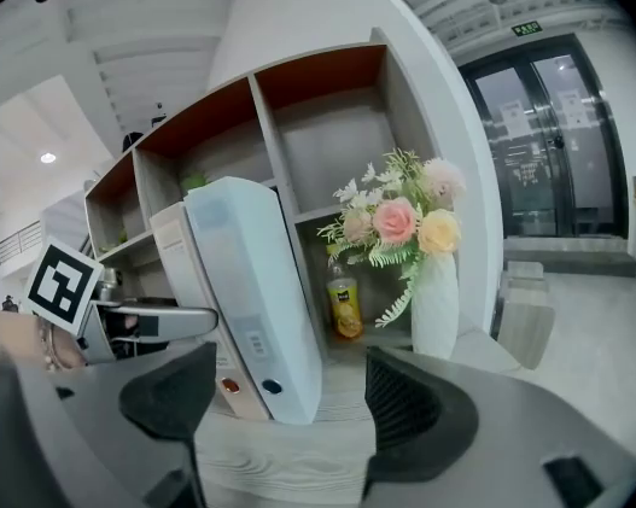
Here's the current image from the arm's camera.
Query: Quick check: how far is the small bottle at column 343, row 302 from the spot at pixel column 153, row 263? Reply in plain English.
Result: My estimate is 0.586 metres.
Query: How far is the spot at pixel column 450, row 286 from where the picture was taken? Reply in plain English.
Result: I'd say 0.220 metres.
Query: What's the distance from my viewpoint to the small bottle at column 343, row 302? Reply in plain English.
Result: About 0.356 metres.
